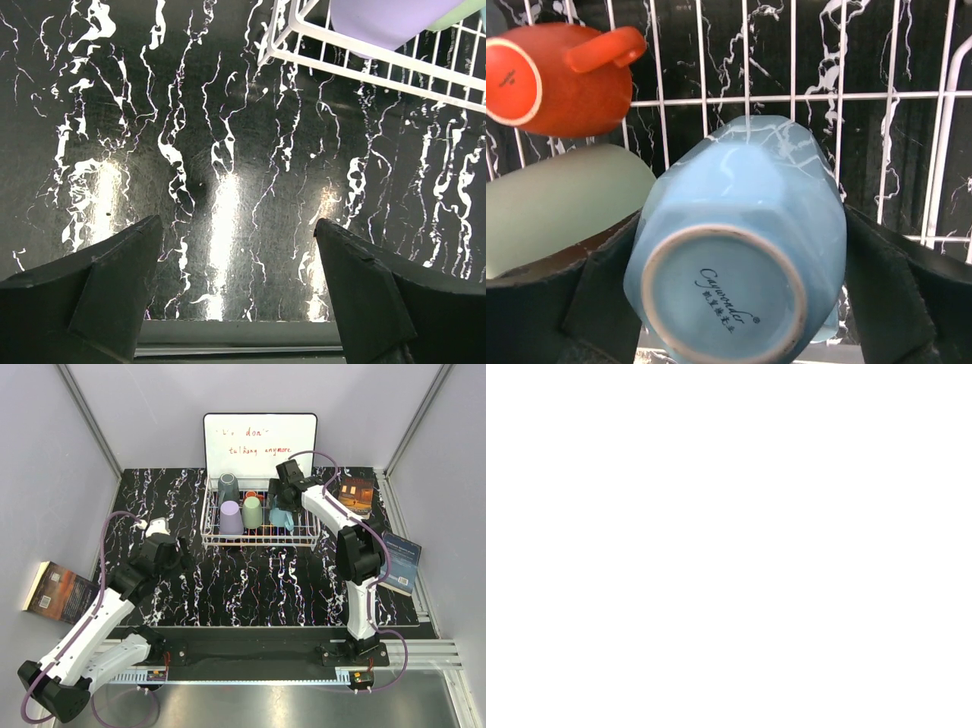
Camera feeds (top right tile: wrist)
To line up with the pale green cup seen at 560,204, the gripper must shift left.
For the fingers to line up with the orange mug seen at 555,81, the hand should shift nine centimetres left.
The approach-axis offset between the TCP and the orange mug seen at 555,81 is four centimetres.
